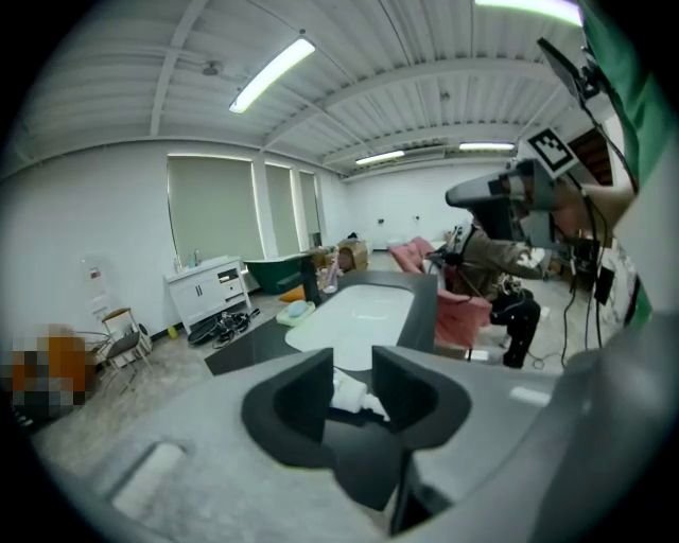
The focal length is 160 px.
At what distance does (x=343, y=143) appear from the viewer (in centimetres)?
298.9

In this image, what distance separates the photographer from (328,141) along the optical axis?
2.829 metres

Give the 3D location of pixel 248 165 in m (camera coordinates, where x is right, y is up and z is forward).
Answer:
(-1.777, 1.882, 2.384)

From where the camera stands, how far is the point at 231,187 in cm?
220.5

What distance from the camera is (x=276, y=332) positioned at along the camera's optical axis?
407mm

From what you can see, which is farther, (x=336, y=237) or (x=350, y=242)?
(x=336, y=237)

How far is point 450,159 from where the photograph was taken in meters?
3.027

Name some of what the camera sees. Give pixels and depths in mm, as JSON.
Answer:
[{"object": "bottle", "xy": [351, 395], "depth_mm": 201}]

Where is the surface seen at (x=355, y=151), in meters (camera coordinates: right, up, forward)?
(0.226, 2.592, 3.076)

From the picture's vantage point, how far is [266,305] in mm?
2161

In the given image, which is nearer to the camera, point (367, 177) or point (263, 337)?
point (263, 337)

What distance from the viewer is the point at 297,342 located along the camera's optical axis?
1.225 ft

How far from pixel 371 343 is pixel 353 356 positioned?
6.0 cm

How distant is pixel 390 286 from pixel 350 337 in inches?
13.15

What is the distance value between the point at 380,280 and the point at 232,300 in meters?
2.121

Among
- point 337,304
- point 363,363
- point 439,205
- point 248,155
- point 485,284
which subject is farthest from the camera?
point 439,205

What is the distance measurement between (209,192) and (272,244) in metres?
1.413

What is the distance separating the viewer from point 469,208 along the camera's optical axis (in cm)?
17.1
